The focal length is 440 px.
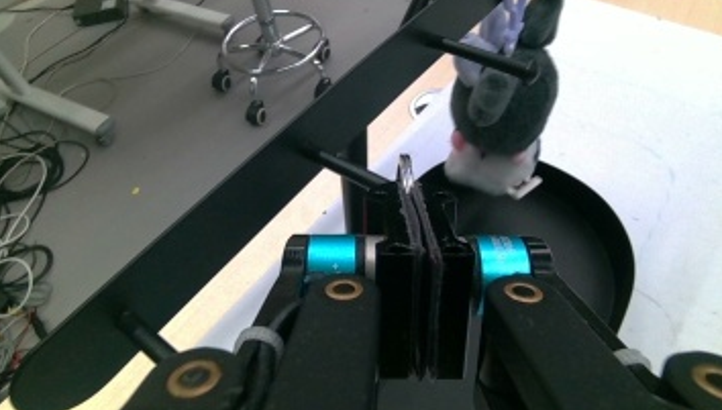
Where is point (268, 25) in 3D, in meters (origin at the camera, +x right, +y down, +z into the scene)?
(-0.282, -0.547, 1.337)

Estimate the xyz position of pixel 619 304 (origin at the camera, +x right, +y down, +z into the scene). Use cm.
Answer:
(16.0, 6.2, 27.4)

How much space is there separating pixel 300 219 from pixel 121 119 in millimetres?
1309

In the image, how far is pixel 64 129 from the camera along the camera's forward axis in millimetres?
1399

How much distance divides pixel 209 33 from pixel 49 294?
106.4cm

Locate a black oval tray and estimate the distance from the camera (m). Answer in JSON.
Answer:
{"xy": [598, 245], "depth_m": 0.305}

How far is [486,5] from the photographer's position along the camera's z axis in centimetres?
18.2

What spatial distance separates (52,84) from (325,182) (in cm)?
162.4

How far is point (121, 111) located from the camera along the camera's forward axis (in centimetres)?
143.8

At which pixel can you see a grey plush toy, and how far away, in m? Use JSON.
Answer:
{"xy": [502, 107], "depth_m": 0.214}

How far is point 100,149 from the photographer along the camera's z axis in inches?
52.76

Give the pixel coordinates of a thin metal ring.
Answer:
(404,172)

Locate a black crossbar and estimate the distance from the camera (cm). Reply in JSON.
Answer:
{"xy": [268, 184], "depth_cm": 12.7}

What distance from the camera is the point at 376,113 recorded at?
154 millimetres

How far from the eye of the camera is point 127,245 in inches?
44.80

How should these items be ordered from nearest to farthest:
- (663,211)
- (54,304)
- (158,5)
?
(663,211), (54,304), (158,5)

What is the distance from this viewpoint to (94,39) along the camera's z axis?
169.4 cm

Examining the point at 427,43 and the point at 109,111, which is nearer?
the point at 427,43

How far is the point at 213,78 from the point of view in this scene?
1.438 metres

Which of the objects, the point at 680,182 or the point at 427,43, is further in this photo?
the point at 680,182

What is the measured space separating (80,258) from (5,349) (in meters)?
0.246
